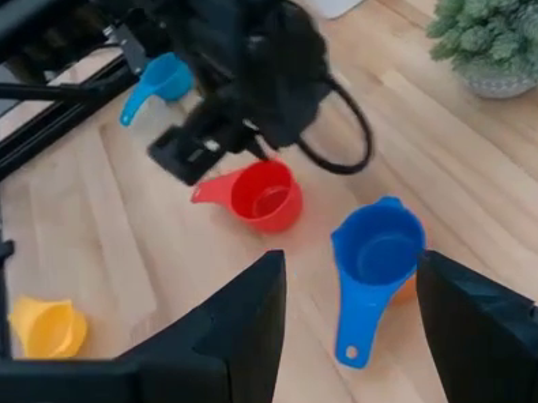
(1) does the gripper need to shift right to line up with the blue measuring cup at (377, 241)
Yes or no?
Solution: yes
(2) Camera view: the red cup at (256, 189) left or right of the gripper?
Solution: left
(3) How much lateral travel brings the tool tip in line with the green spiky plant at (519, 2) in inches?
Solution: right: 6.8
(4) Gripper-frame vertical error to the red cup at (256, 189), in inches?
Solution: down: 4.8
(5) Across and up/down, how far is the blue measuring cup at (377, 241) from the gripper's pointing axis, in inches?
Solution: right: 2.0 and down: 5.6
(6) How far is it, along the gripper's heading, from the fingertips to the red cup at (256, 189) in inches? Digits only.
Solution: 15.0
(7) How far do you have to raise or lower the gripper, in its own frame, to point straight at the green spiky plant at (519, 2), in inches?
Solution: up: 3.0
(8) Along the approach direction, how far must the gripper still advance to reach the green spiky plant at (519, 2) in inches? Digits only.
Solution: 13.1
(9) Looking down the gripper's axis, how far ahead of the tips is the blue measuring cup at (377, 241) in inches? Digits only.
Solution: 11.4
